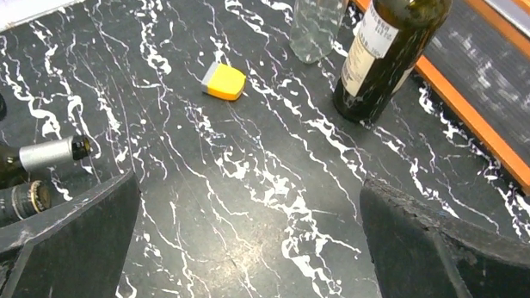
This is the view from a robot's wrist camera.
Query: In this photo, which edge of the small yellow block @ (223, 83) faces toward the wine bottle @ (408, 11): right or left?
Result: right
Query: If the two objects were slid sideways until they lined up along the camera's line of sight, which would be blocked from view, the wine bottle @ (408, 11) or the small yellow block @ (223, 83)?
Result: the small yellow block
Query: To approach the small yellow block @ (223, 83) from the side away from the wine bottle @ (408, 11), do I come in from the right or left, in the camera view?
Result: left
